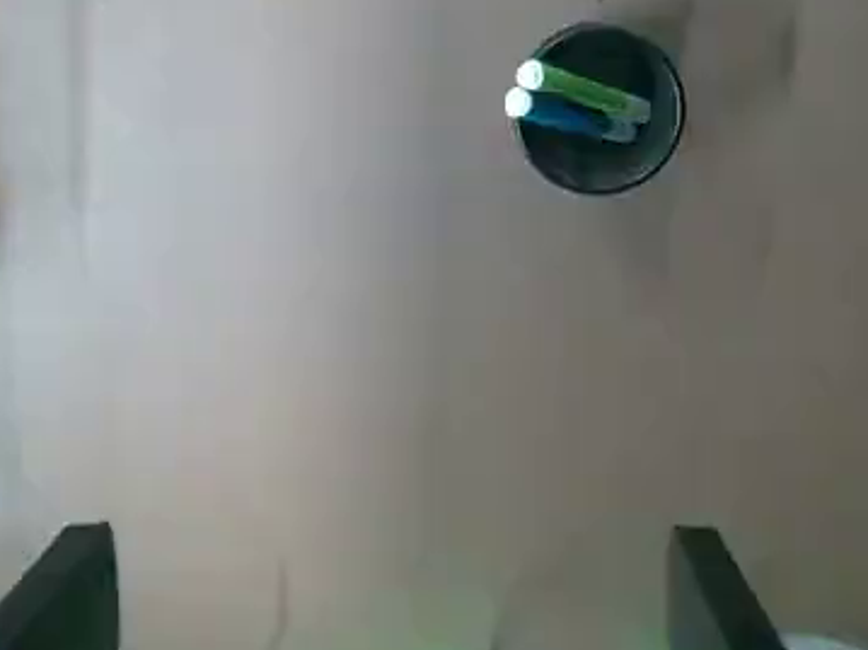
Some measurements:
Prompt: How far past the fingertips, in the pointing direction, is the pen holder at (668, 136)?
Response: 38 cm

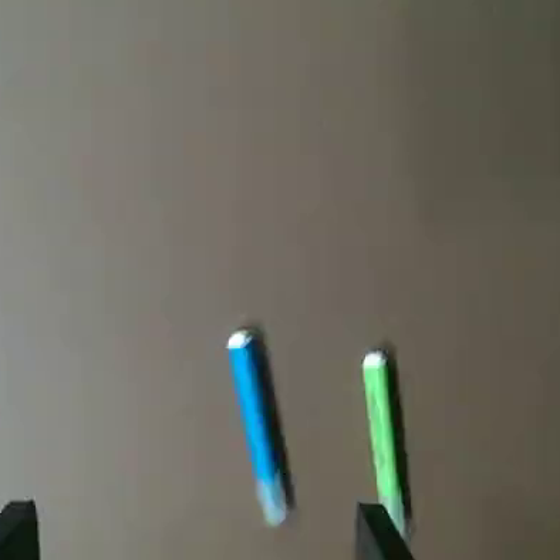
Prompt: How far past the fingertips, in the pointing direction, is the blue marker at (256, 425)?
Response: 21 cm

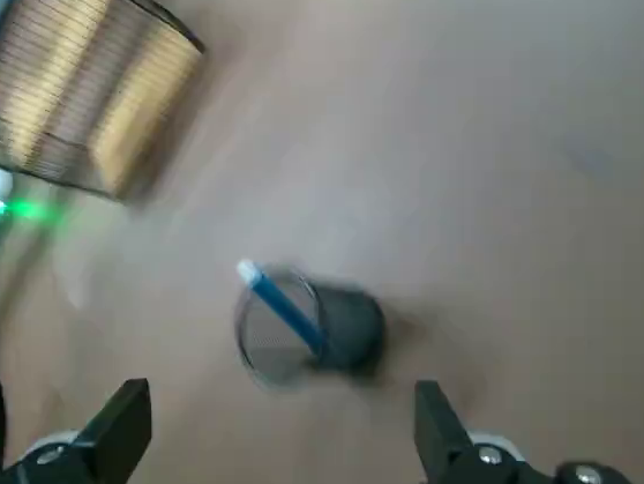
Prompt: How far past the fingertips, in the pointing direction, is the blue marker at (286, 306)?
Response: 18 cm

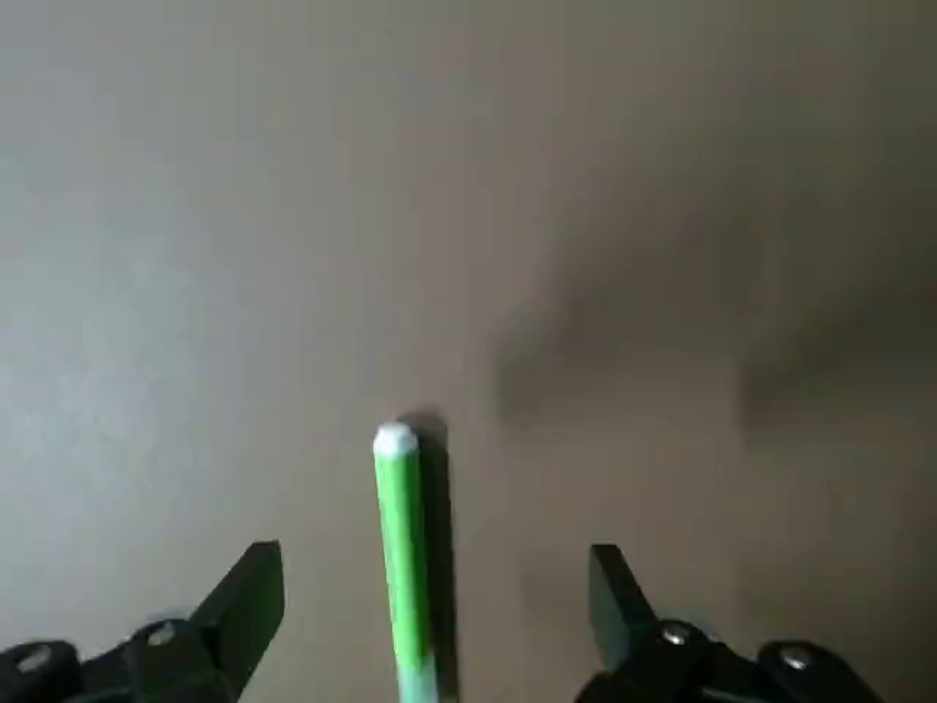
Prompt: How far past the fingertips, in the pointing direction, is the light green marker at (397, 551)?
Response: 4 cm

